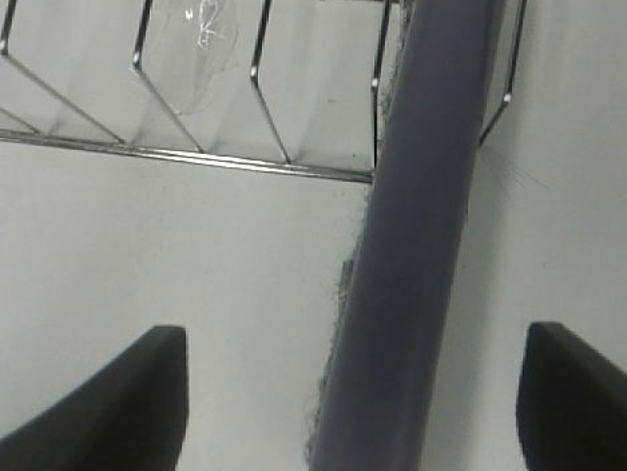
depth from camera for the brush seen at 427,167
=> In this image, the depth of the brush seen at 427,167 is roughly 19.3 cm.
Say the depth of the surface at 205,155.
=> The distance between the camera and the surface at 205,155 comes out to 30.8 cm.
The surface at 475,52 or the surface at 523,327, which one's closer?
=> In this photo, of the surface at 523,327 and the surface at 475,52, the one closer to the camera is the surface at 475,52.
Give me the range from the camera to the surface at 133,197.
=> The distance from the camera to the surface at 133,197 is 31.0 cm.
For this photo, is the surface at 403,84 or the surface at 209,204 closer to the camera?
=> When the surface at 403,84 and the surface at 209,204 are compared by distance to the camera, the closer is the surface at 403,84.
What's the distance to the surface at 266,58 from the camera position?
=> The surface at 266,58 lies at roughly 30.9 cm from the camera.
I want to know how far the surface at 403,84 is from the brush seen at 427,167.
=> The brush seen at 427,167 lies at a distance from the surface at 403,84 of about 3.2 cm.
